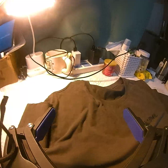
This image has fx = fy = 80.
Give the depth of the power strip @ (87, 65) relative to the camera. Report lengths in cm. 34.0
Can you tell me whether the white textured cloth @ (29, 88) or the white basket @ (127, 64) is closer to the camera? white textured cloth
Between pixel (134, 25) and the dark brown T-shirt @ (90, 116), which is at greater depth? pixel (134, 25)
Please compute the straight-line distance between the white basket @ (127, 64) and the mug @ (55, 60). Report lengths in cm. 29.2
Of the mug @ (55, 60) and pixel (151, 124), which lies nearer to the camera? pixel (151, 124)
